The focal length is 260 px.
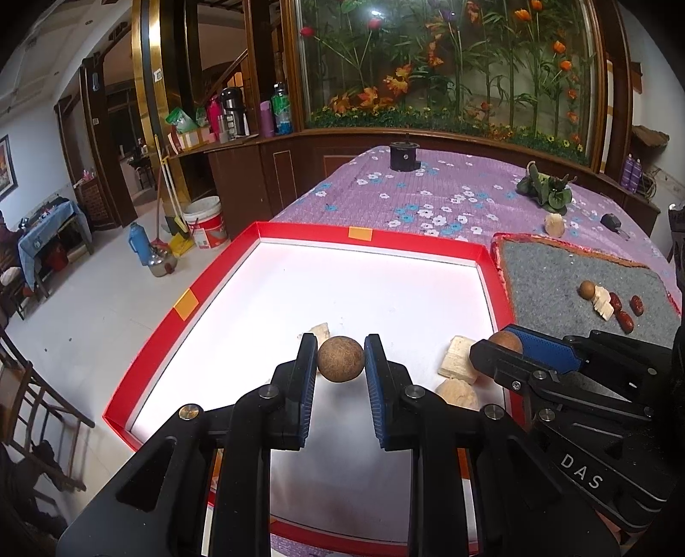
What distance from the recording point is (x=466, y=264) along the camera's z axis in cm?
26.0

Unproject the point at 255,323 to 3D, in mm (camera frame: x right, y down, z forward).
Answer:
(-70, 37, 211)

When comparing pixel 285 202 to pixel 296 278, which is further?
pixel 285 202

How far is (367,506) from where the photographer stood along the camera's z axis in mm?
100

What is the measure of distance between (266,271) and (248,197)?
1.488 meters

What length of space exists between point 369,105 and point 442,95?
41.2 cm

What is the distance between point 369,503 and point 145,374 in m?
0.179

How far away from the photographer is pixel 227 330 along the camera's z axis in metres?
0.206

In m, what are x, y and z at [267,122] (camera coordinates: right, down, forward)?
(-0.420, -0.920, 1.311)

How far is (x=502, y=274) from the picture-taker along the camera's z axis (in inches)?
9.70

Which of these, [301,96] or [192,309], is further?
[301,96]

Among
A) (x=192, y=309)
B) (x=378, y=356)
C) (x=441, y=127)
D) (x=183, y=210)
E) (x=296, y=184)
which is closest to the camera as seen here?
(x=378, y=356)

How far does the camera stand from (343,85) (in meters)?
1.190

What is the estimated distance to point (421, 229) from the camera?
0.341m

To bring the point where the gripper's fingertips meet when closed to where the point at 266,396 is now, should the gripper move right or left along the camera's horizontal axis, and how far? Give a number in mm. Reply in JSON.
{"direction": "left", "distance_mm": 22}

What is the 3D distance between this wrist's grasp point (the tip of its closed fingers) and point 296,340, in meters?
0.074

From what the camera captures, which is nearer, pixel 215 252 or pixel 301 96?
pixel 301 96

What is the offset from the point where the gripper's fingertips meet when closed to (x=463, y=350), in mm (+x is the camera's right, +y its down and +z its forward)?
(78, 9, 18)

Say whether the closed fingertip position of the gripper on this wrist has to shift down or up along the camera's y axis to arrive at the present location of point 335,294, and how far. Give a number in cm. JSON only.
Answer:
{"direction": "up", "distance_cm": 2.2}

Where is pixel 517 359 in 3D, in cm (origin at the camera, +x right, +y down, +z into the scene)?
(8.8, 3.9, 10.4)

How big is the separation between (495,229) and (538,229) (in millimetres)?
95

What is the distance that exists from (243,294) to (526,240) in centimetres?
35.6

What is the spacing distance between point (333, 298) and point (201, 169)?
216.5 centimetres

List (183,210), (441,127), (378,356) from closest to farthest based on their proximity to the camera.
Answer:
(378,356) < (441,127) < (183,210)

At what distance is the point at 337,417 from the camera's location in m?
0.145

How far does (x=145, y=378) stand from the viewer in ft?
0.501

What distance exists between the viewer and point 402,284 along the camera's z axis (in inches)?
9.56
